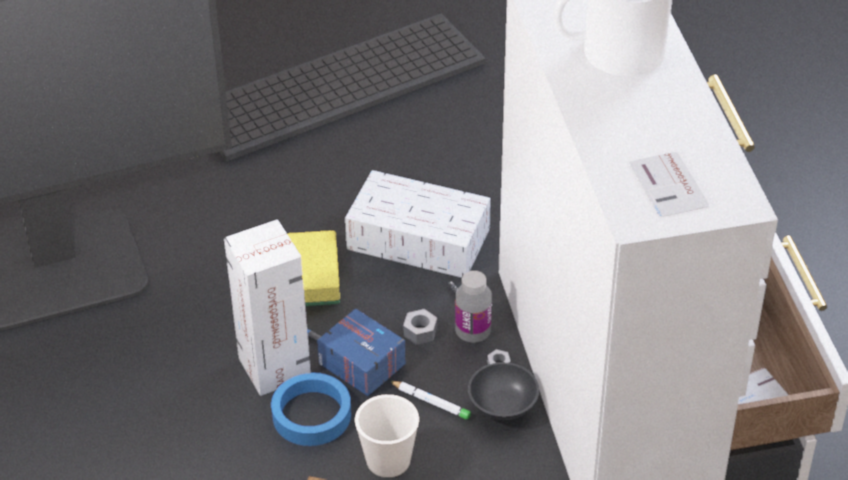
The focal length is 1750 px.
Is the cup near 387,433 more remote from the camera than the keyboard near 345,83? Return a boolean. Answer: False
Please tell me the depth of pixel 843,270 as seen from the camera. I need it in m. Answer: 2.34
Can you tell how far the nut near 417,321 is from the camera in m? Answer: 2.26
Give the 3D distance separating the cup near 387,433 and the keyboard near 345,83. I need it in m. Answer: 0.67
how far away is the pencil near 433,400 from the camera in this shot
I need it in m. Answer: 2.17
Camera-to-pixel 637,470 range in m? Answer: 1.97
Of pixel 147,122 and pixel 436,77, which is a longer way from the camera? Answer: pixel 436,77
